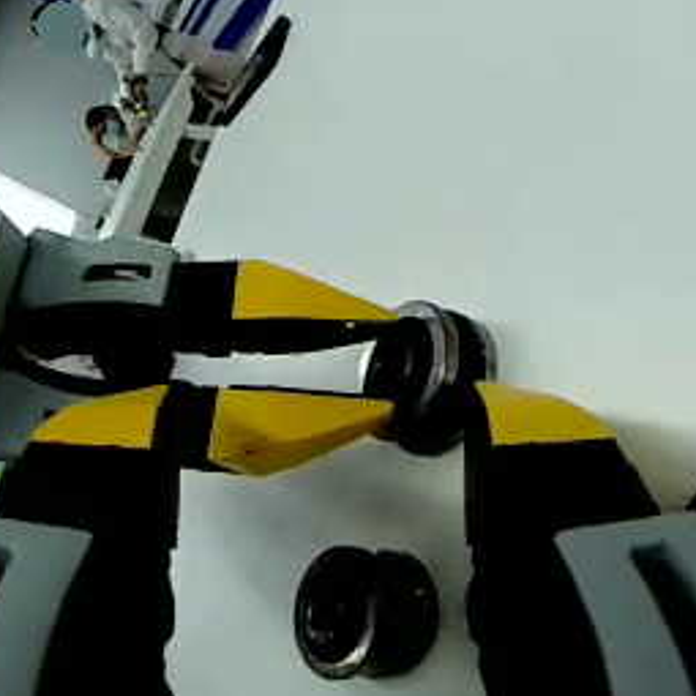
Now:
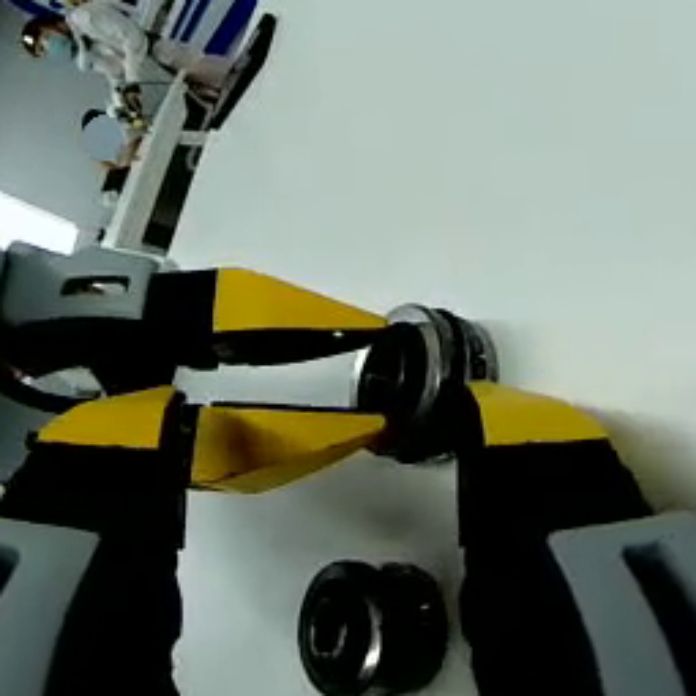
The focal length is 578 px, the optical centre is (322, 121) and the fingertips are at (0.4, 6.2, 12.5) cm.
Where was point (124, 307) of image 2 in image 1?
[145, 293]
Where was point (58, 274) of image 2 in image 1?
[81, 260]
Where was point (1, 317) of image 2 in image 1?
[21, 300]
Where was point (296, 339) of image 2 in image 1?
[309, 329]
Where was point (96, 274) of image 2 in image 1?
[118, 262]
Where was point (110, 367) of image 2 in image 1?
[121, 356]
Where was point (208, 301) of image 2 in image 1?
[229, 290]
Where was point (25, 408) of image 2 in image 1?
[42, 387]
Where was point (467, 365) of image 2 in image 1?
[470, 361]
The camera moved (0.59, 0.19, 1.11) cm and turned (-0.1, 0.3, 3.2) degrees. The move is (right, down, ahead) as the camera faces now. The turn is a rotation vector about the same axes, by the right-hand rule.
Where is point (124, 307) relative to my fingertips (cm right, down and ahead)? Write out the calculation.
Match in image 1: (145, 293)
Lens distortion: too large to triangulate
Depth by eye ≈ 15.6 cm
Right of the camera ≈ -5.8 cm
Down from the camera ≈ 5.4 cm
Offset = (right, down, depth) - fingertips = (-5.8, 5.4, 15.6) - (0.4, 6.2, 12.5) = (-6.2, -0.8, 3.1) cm
Between the fingers? no
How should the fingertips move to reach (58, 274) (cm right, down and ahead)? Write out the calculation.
Match in image 1: (81, 260)
Lens distortion: too large to triangulate
Depth by eye ≈ 16.8 cm
Right of the camera ≈ -8.5 cm
Down from the camera ≈ 4.9 cm
Offset = (right, down, depth) - fingertips = (-8.5, 4.9, 16.8) - (0.4, 6.2, 12.5) = (-8.9, -1.3, 4.3) cm
Between the fingers? no
